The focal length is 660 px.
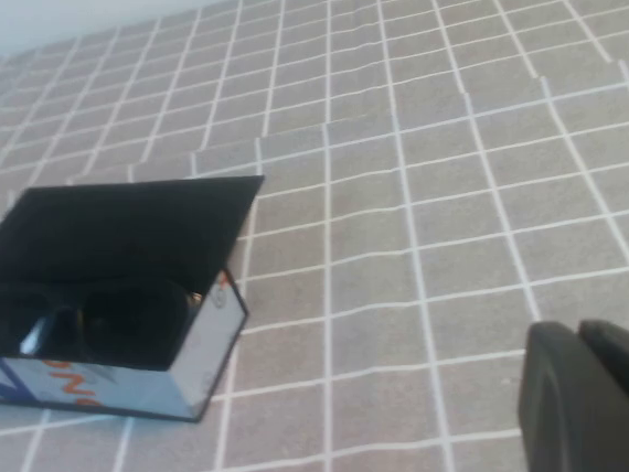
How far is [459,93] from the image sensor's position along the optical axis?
48.2cm

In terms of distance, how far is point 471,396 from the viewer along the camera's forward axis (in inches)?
11.09

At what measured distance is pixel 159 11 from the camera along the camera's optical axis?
773 mm

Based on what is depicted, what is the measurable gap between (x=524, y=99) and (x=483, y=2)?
181mm

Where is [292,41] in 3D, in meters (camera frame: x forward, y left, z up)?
(0.634, 0.020, 0.185)

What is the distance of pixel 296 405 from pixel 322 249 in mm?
107

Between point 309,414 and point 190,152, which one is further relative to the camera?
point 190,152

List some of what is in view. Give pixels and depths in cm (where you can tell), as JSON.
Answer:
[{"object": "glasses", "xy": [83, 320]}, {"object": "case", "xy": [209, 342], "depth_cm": 31.8}]

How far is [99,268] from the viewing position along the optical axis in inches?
14.01

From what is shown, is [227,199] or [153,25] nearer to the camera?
[227,199]

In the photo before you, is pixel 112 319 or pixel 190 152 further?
pixel 190 152

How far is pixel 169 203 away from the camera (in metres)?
0.389

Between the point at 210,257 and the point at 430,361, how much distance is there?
12.2 cm

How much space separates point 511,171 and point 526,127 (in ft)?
0.161

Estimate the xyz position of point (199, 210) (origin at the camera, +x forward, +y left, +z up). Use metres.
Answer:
(0.375, 0.065, 0.015)

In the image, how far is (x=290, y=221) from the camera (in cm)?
41.1

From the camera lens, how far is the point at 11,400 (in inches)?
13.58

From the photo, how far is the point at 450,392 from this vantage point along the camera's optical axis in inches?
11.25
